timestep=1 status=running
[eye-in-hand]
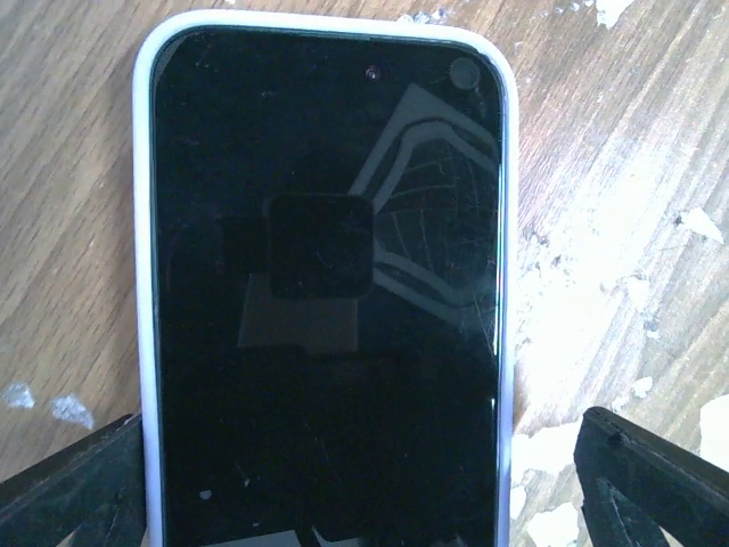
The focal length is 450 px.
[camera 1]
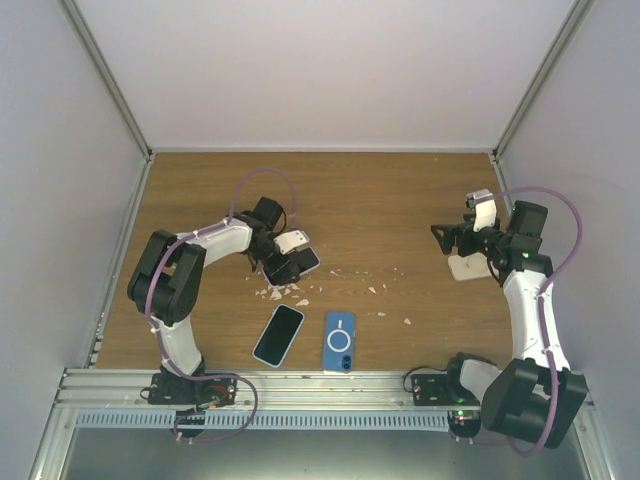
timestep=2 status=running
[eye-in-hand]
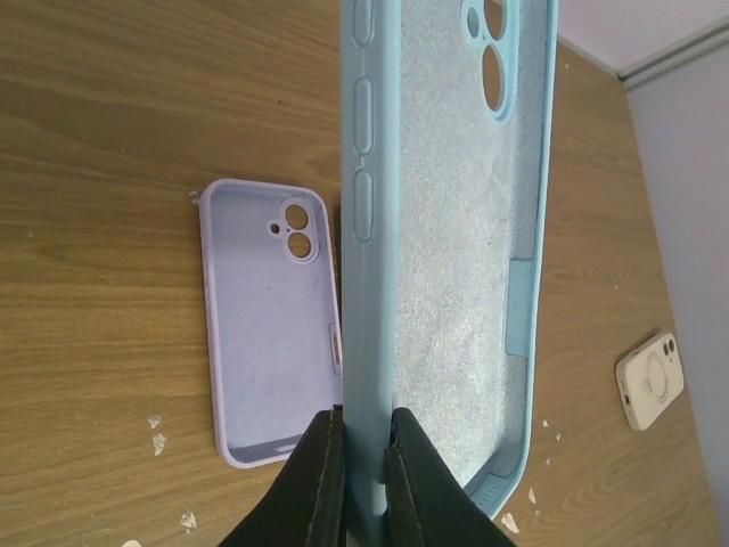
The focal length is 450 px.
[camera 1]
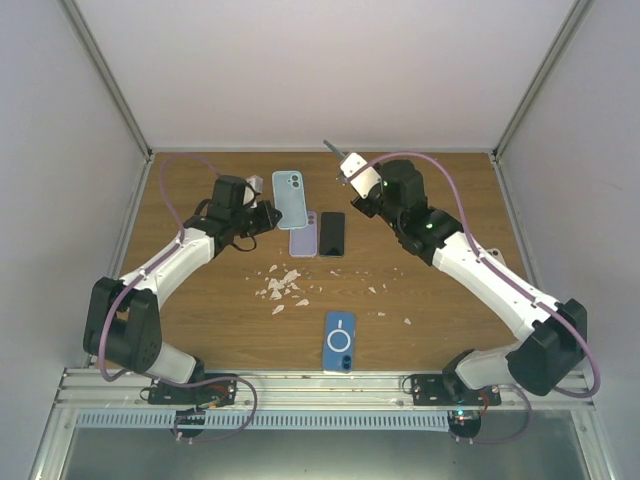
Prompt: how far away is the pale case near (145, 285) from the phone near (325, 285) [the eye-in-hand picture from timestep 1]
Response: 0.036 meters

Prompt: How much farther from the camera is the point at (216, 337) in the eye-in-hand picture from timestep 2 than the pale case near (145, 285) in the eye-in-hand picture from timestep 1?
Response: 0.136 meters

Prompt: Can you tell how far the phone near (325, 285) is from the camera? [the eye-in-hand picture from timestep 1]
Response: 0.096 meters

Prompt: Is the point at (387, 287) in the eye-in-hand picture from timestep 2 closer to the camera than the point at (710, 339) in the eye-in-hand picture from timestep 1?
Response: Yes

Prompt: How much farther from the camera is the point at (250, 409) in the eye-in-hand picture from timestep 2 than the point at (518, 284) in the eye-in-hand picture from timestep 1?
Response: 0.124 meters

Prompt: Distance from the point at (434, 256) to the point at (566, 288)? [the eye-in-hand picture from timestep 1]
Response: 0.036 meters

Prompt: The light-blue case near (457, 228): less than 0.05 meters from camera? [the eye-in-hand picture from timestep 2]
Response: No

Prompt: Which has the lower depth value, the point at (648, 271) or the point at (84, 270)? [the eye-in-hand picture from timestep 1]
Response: The point at (84, 270)

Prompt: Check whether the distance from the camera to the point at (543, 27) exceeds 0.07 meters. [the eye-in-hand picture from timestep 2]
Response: Yes

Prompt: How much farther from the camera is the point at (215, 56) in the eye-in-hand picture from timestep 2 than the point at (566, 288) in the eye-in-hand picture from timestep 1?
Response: 0.152 meters

